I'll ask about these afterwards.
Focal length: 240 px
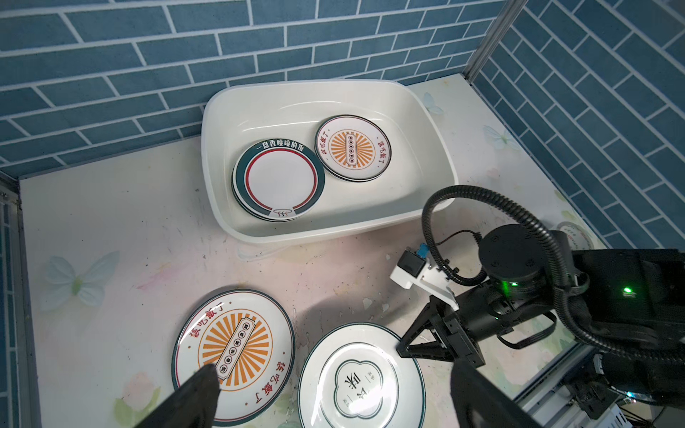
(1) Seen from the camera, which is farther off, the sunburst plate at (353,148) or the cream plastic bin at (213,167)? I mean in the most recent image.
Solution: the sunburst plate
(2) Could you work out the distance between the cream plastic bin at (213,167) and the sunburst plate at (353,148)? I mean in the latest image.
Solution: 297 millimetres
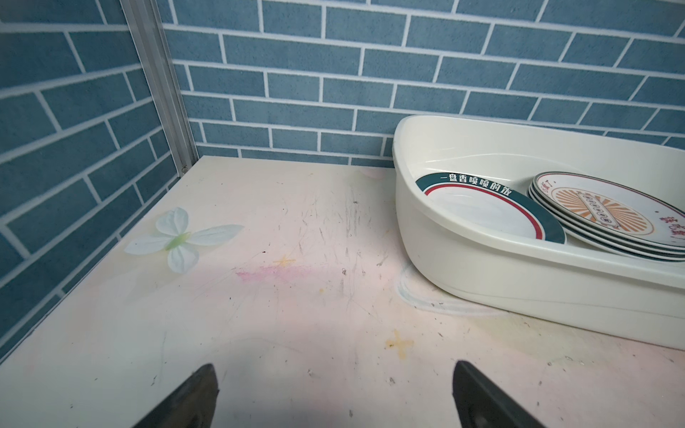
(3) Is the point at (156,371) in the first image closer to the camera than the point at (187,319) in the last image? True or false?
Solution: false
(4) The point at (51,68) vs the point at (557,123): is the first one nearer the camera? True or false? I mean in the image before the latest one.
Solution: true
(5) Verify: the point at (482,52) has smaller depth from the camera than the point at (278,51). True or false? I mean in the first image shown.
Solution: false
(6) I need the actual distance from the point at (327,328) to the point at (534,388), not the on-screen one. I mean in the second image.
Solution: 164 millimetres
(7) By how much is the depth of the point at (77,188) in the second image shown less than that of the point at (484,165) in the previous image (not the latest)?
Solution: 345 millimetres
